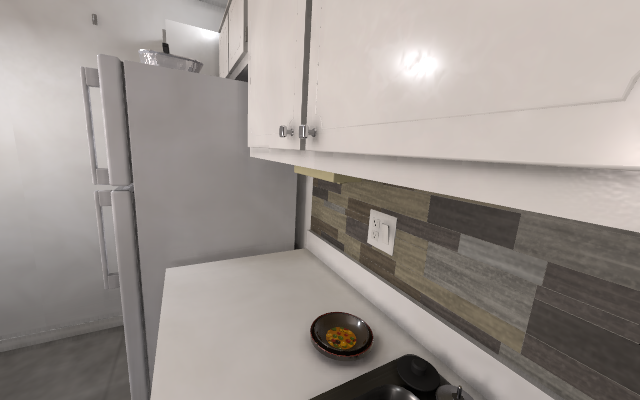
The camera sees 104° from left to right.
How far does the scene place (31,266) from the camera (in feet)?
5.360

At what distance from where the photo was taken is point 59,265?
1.699m

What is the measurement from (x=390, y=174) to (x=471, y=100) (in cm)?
13.7

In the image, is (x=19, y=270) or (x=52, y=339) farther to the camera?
(x=52, y=339)

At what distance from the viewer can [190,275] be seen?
37.55 inches

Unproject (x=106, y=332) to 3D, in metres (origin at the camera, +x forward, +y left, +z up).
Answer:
(1.857, 1.577, -0.979)

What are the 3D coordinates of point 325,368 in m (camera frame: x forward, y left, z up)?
(0.580, -0.013, -0.389)

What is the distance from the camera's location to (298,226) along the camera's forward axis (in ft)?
4.648

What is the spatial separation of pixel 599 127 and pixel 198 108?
3.669 feet

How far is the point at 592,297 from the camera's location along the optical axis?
397 mm

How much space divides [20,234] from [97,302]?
0.646 metres

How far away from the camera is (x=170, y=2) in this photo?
1707 millimetres

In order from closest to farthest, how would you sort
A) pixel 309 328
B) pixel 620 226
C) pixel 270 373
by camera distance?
pixel 620 226, pixel 270 373, pixel 309 328

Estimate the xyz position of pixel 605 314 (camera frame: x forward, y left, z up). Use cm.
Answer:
(38.5, -43.7, -17.5)

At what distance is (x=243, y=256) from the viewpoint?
1.211 metres

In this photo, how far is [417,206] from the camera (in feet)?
2.252

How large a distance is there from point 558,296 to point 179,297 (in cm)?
95.8

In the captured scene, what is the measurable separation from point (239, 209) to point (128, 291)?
0.535 metres

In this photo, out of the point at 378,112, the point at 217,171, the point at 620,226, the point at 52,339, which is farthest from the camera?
the point at 52,339

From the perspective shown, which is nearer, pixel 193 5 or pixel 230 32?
pixel 230 32

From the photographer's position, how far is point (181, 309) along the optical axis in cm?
75.6

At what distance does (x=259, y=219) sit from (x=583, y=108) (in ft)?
3.795

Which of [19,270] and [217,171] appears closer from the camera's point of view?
[217,171]
